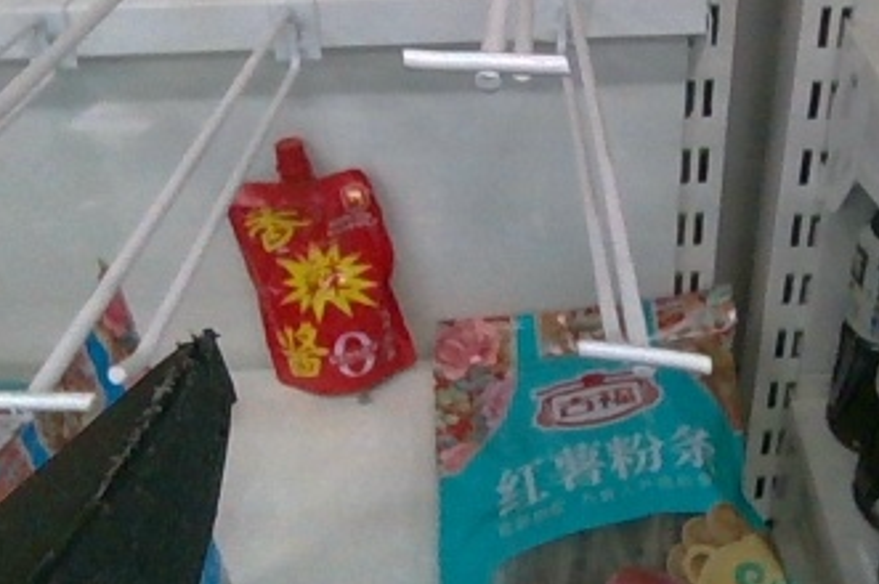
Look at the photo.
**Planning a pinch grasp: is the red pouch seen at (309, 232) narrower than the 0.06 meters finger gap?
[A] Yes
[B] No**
B

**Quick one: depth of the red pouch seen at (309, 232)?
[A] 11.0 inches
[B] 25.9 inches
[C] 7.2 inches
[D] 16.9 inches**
B

